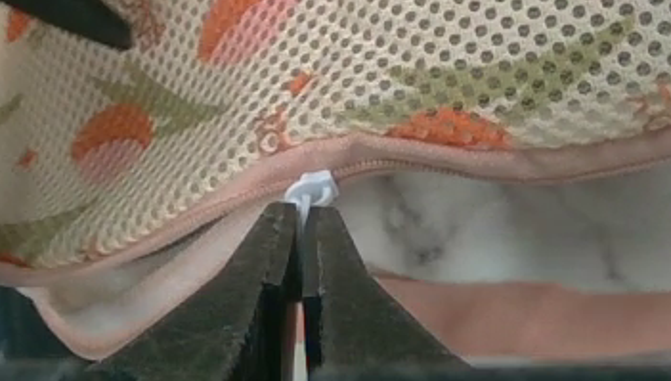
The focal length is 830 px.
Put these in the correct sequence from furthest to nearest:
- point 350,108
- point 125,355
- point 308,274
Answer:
1. point 350,108
2. point 308,274
3. point 125,355

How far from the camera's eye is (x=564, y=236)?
0.199 metres

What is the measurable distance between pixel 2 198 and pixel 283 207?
0.097 metres

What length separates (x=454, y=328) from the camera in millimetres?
207

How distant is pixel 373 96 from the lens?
0.489ft

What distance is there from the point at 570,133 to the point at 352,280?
4.7cm

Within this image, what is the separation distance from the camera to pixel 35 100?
20.9cm

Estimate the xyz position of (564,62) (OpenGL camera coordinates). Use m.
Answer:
(0.037, 0.021, -0.131)

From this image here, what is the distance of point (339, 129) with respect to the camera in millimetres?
151

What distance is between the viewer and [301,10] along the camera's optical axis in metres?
0.162

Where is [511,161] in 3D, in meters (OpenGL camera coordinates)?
(0.029, 0.005, -0.135)

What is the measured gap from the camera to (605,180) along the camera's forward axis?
19.5cm

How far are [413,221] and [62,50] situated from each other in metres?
0.100

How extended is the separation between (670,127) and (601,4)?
0.023 m

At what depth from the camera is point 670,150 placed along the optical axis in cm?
12.3

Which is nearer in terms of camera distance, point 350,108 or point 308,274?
point 308,274

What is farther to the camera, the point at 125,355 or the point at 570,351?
the point at 570,351

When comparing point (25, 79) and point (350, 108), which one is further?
point (25, 79)

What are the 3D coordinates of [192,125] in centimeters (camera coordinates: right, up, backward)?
(-3.0, 1.4, -17.3)

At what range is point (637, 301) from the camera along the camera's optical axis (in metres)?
0.188

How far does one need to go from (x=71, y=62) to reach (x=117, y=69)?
17 mm

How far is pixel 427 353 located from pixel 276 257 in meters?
0.037

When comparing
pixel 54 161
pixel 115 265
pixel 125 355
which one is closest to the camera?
pixel 125 355
